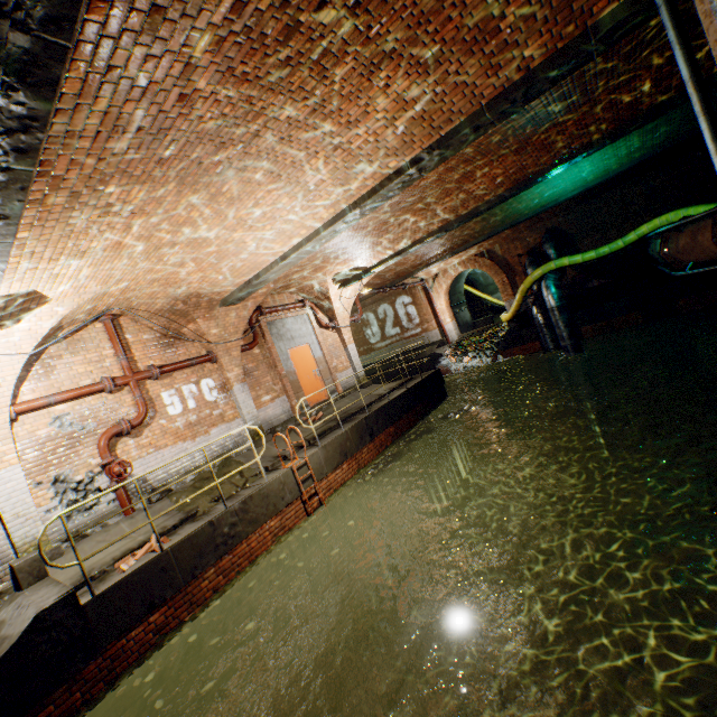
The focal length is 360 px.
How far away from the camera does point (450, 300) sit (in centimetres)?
2394

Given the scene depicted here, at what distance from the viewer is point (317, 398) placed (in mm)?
12484

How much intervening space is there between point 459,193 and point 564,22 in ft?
16.5

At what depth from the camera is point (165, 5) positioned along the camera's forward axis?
2.38 metres

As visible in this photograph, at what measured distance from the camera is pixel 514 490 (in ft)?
43.7

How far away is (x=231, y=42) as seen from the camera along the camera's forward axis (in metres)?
2.94

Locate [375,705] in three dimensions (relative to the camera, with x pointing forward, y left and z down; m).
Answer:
(7.15, -0.35, 6.91)

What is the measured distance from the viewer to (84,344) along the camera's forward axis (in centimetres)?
788

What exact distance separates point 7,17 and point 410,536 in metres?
11.9

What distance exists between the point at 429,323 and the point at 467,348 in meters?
3.21

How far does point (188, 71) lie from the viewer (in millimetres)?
3004

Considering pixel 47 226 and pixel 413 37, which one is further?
pixel 47 226

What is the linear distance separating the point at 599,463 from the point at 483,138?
12631 mm

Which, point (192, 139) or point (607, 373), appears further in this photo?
point (607, 373)

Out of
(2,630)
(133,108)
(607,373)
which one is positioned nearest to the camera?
(133,108)

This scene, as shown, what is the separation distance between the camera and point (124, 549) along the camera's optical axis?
646 centimetres

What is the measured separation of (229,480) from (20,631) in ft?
12.5

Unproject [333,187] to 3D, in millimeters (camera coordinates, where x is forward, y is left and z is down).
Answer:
(5852, 411, -2789)

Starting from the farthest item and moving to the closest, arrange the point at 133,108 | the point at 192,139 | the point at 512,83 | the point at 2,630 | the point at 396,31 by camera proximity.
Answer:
the point at 2,630
the point at 512,83
the point at 192,139
the point at 396,31
the point at 133,108

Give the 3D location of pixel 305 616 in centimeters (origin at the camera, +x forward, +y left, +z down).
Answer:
(757, 112, 545)

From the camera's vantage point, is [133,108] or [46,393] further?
[46,393]

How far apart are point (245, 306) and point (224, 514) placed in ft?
18.3

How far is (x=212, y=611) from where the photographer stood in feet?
20.7
